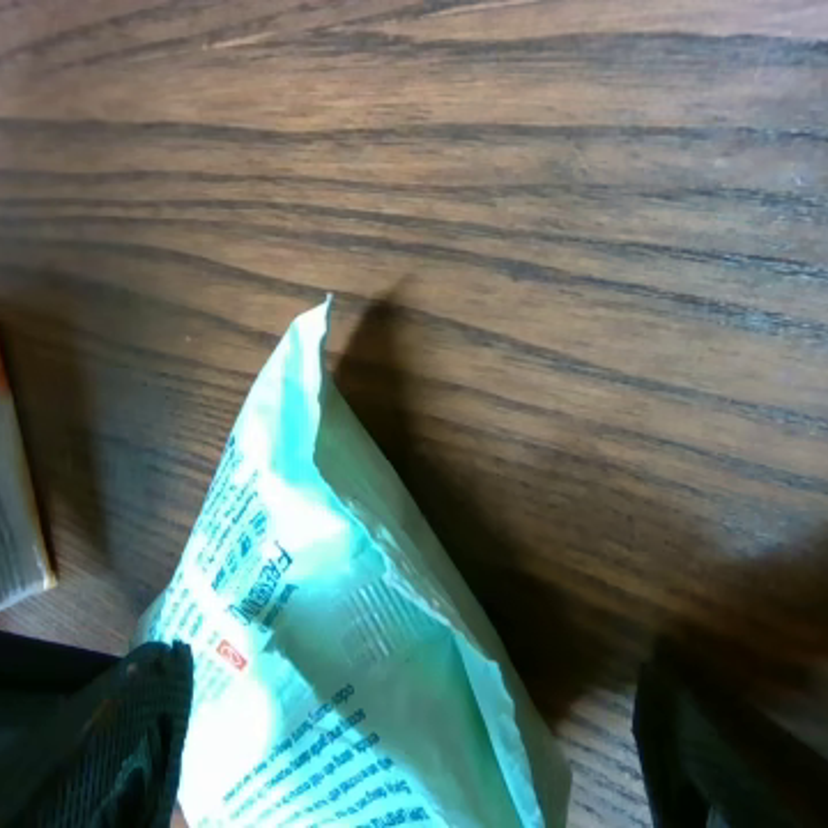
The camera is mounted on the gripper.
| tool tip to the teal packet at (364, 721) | 0.8 cm |
